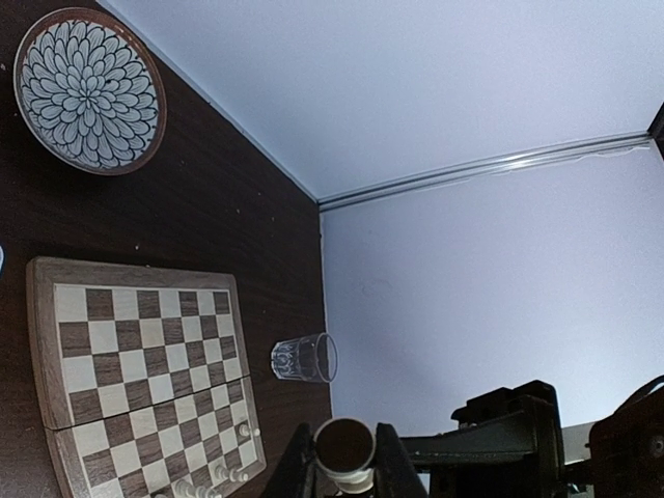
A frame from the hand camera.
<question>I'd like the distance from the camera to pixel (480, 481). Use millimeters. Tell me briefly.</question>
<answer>Somewhere near 132 mm.</answer>
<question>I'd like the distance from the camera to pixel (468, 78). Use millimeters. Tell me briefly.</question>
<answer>Somewhere near 551 mm.</answer>
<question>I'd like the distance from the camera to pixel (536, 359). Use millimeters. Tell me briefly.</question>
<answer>Somewhere near 654 mm.</answer>
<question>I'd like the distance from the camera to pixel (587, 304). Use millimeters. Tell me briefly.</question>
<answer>Somewhere near 641 mm.</answer>
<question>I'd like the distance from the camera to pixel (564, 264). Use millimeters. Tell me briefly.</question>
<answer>Somewhere near 688 mm.</answer>
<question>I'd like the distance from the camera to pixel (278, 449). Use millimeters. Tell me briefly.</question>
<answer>Somewhere near 514 mm.</answer>
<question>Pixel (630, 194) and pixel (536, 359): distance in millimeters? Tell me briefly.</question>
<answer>Somewhere around 482 mm.</answer>
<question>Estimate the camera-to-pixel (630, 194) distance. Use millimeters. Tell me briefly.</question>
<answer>Its depth is about 659 mm.</answer>
